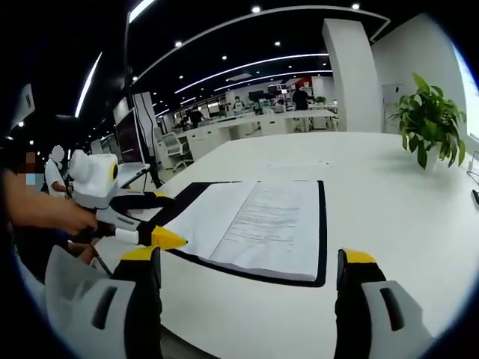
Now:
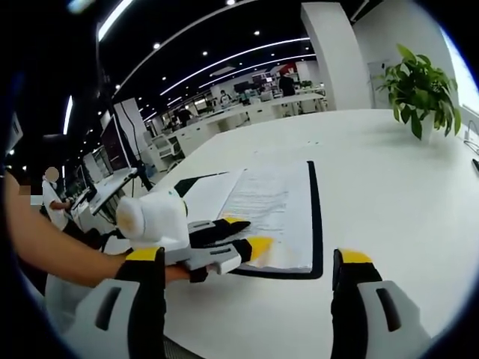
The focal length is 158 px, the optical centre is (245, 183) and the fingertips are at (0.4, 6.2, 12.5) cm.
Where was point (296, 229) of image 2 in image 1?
[304, 241]
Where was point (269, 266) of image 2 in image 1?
[278, 272]
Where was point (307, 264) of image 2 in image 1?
[313, 273]
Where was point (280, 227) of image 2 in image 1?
[290, 239]
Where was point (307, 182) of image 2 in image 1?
[316, 200]
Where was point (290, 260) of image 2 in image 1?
[297, 267]
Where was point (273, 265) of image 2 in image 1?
[282, 271]
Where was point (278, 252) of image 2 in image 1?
[287, 260]
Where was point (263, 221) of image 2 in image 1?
[274, 232]
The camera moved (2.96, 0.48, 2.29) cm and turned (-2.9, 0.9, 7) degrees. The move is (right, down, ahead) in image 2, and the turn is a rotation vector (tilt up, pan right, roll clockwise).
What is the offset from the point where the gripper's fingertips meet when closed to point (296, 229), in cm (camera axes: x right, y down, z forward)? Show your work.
Match in image 1: (304, 241)
Lens distortion: too large to triangulate
Depth ≈ 22.8 cm
Right of the camera ≈ 7.7 cm
Down from the camera ≈ 7.0 cm
Offset = (right, down, depth) - fingertips = (7.7, 7.0, 22.8) - (0.4, 6.2, 12.5) = (7.3, 0.8, 10.3) cm
If I closed now, would that point be between the fingertips? no
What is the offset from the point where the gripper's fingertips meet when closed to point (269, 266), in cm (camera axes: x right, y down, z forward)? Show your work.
Match in image 1: (278, 272)
Lens distortion: too large to triangulate
Depth ≈ 18.9 cm
Right of the camera ≈ 3.1 cm
Down from the camera ≈ 11.0 cm
Offset = (right, down, depth) - fingertips = (3.1, 11.0, 18.9) - (0.4, 6.2, 12.5) = (2.7, 4.8, 6.4) cm
If I closed now, would that point be between the fingertips? no
